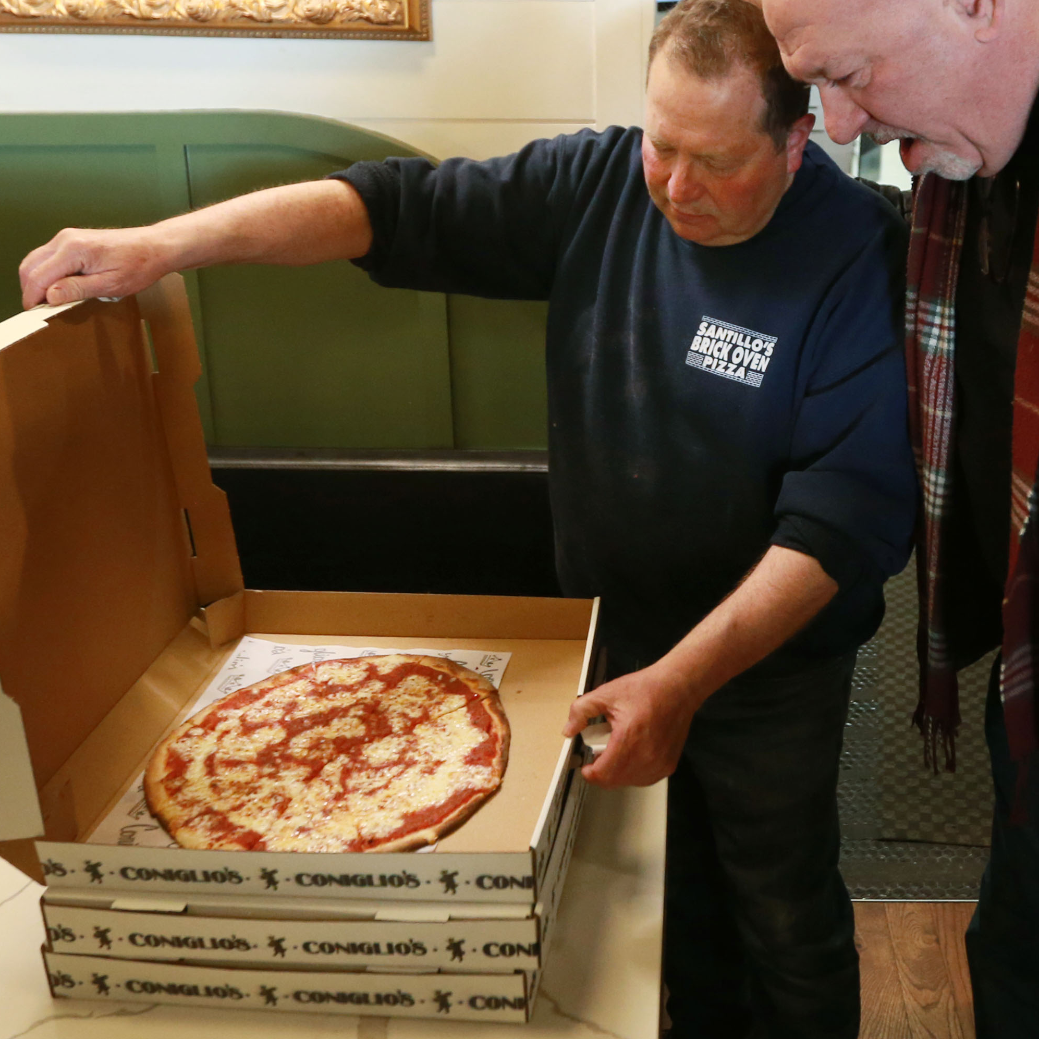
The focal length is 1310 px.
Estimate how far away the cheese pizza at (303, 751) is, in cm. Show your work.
Edges: (153, 751), (509, 751)
Real size ≈ 29.8 cm
Apparent size = 509 − 153 = 356 px
Depth = focal length × real size / apparent size = 1310 × 29.8 / 356 = 109.7 cm
